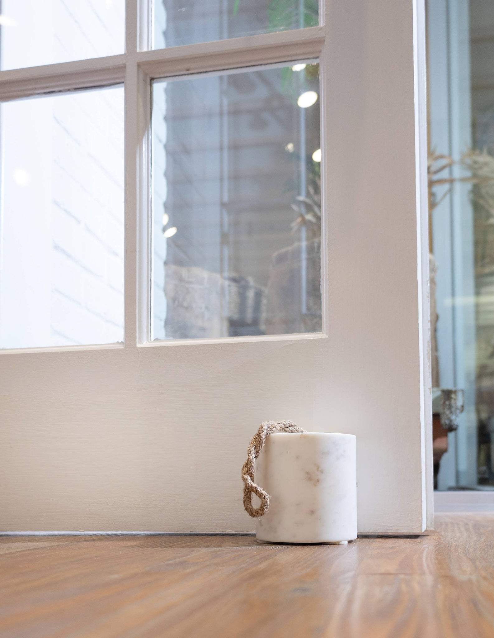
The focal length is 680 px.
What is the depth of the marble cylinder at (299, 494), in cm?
84.9
